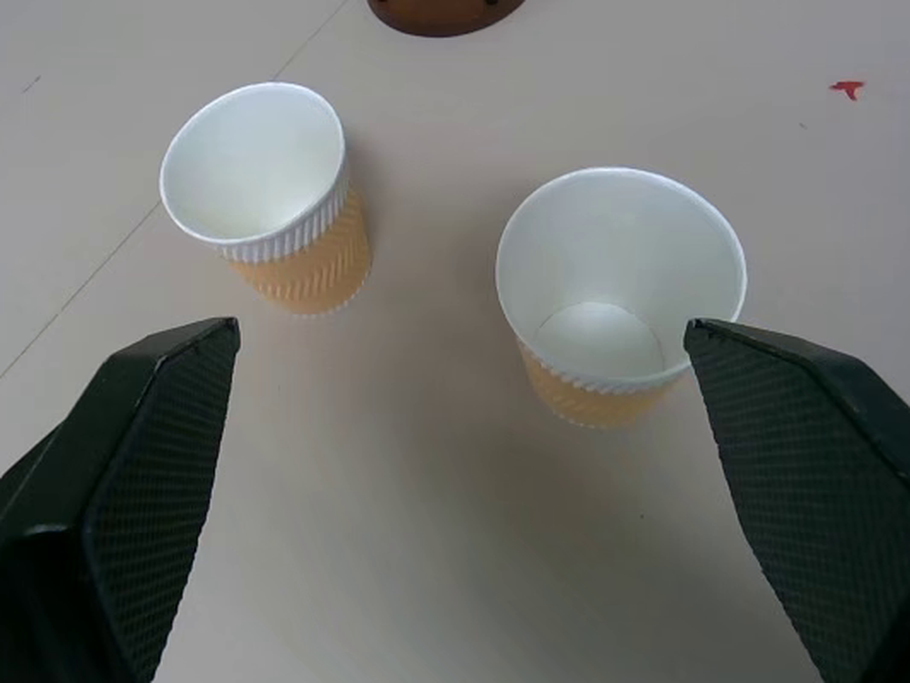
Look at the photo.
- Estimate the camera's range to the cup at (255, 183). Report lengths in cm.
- 29.3 cm, roughly.
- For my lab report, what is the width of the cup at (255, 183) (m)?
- About 0.067 m, judging by the image.
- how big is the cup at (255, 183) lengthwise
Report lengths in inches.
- 3.9 in, roughly.
